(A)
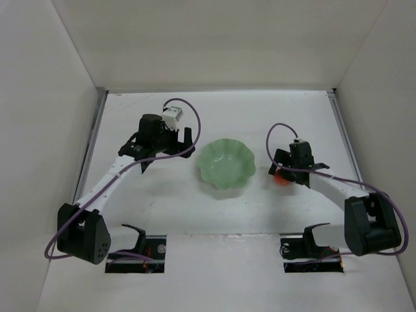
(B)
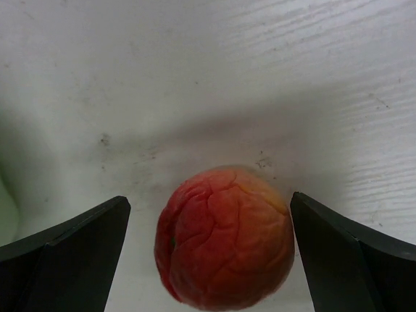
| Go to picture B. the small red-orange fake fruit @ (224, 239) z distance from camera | 116 mm |
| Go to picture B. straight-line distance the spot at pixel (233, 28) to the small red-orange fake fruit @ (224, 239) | 98 mm |
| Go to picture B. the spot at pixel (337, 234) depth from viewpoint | 88 mm |
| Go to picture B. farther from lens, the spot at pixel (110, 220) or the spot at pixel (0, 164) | the spot at pixel (0, 164) |
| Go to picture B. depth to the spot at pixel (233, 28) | 138 mm |
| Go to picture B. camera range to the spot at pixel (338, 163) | 142 mm |
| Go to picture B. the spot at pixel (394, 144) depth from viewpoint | 133 mm |
